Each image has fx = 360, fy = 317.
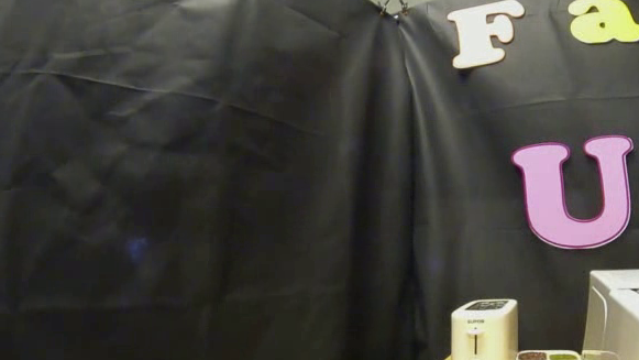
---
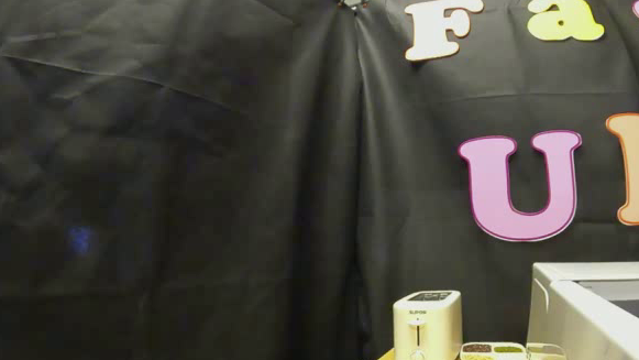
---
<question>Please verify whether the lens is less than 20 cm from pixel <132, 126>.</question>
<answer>nope</answer>
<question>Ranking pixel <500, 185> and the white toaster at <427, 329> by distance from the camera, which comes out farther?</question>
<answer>pixel <500, 185></answer>
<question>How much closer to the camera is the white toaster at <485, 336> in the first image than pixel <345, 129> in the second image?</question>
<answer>43.6 cm</answer>
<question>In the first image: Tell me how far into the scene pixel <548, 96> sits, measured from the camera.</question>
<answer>77.2 cm</answer>
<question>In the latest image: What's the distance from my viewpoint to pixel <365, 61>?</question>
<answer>115.1 cm</answer>
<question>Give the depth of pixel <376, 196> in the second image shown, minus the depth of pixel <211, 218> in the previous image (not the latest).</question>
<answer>44.0 cm</answer>
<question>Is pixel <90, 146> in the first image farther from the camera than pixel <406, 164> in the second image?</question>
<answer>nope</answer>
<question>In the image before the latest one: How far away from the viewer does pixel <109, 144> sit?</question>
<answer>43.2 cm</answer>
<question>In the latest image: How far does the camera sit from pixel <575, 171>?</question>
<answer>66.3 cm</answer>
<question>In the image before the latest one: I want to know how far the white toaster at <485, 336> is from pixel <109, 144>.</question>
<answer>74.2 cm</answer>
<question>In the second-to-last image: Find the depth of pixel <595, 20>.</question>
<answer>69.9 cm</answer>
